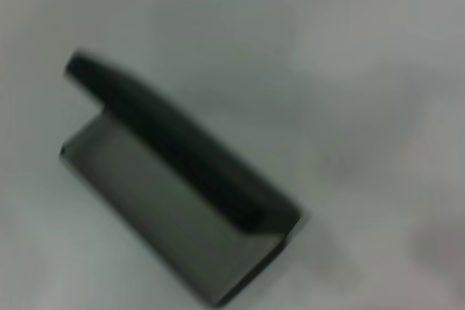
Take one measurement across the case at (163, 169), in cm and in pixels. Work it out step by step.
Real size: about 8.6 cm
Endpoints: (122, 218), (199, 127)
Apparent size = sqrt((199 - 122)^2 + (218 - 127)^2) = 119 px
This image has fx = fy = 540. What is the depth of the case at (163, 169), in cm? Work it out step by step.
Distance from the camera = focal length * real size / apparent size = 540 * 8.6 / 119 = 39.0 cm
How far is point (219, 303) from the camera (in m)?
0.340
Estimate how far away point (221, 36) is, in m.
0.420
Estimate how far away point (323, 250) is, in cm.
34.0
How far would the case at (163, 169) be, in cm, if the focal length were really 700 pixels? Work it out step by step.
Distance from the camera = focal length * real size / apparent size = 700 * 8.6 / 119 = 50.6 cm
